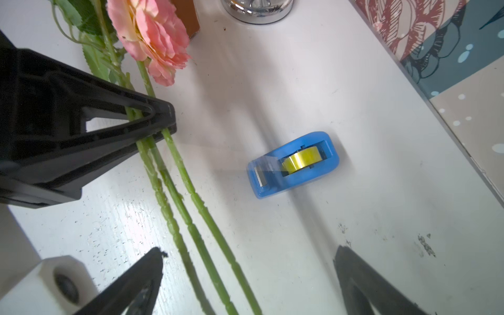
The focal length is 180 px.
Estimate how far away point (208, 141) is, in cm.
27.7
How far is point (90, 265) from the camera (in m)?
0.230
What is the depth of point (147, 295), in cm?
8.2
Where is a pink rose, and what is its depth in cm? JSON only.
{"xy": [153, 36], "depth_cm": 12.1}
